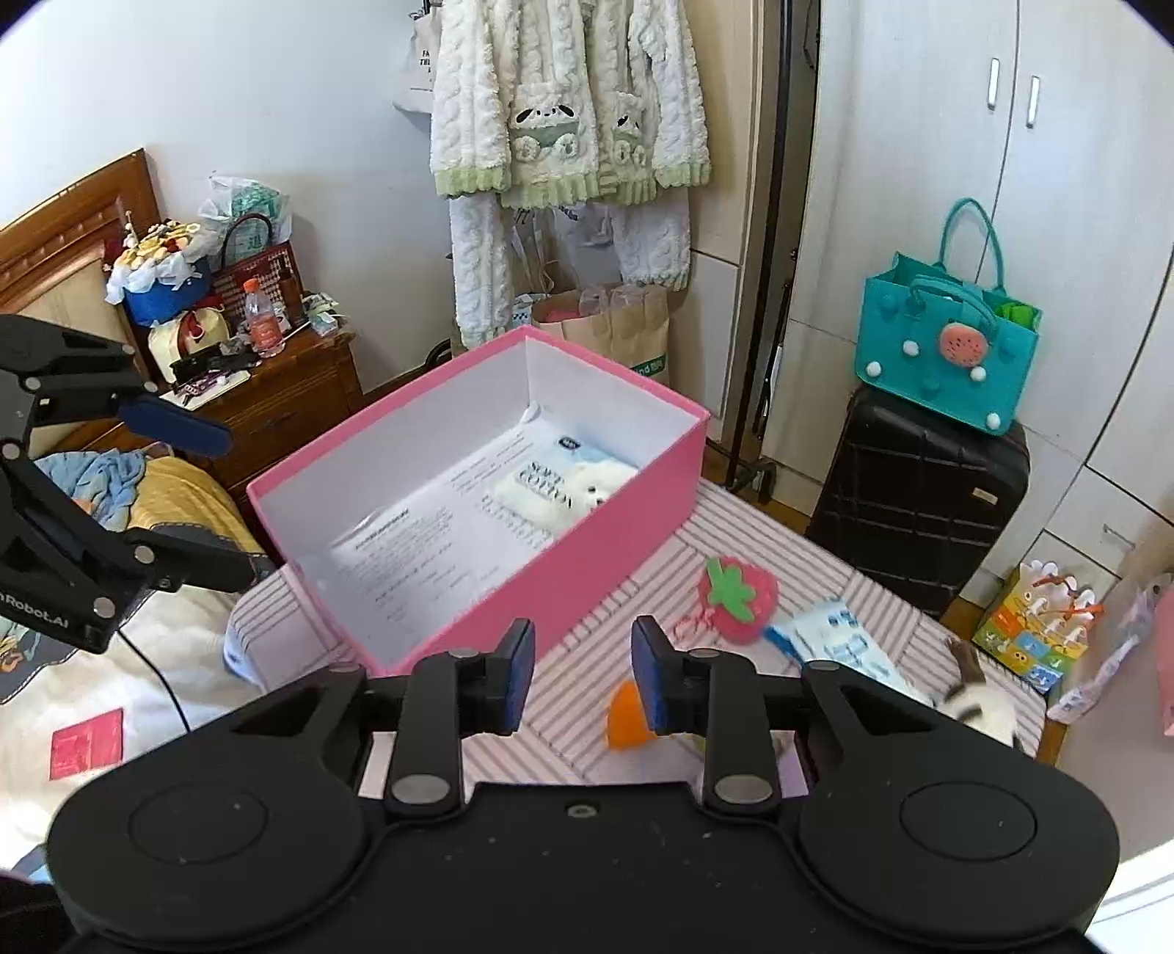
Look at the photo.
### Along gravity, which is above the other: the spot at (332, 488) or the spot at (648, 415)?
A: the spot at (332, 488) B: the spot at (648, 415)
B

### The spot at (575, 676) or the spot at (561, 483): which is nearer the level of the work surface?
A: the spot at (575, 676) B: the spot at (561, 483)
A

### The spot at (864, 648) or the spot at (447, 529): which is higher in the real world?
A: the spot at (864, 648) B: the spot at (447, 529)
A

